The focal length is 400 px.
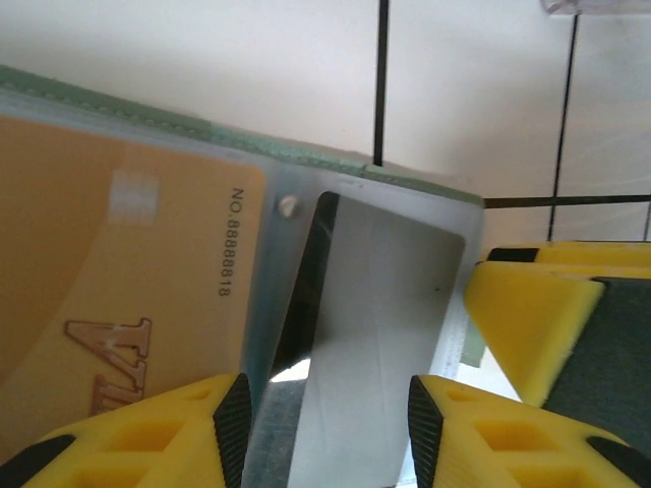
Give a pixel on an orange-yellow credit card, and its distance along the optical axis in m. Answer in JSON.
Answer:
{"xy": [122, 286], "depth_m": 0.081}

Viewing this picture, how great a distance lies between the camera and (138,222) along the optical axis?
8.1 cm

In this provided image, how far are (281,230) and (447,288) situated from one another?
0.210ft

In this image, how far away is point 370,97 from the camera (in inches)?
4.67

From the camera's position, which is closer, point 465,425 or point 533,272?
point 465,425

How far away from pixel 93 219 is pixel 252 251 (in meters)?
0.034

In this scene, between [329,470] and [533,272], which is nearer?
[533,272]

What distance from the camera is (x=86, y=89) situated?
8.2cm

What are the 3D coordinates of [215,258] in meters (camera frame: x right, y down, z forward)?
(-0.024, 0.003, 0.090)

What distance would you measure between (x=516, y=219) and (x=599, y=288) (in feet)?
0.270

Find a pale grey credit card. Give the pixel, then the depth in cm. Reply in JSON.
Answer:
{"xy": [376, 305], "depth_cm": 12.0}

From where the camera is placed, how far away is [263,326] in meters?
0.101

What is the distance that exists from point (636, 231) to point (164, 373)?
0.254 metres

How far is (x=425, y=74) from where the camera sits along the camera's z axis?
0.127m

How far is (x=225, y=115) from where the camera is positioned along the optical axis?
3.85 inches

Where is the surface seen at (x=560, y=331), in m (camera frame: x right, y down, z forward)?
(0.055, 0.020, 0.092)

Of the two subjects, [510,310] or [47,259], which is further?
[510,310]

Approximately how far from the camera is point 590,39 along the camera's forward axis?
17.1 centimetres

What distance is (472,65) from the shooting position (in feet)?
0.452
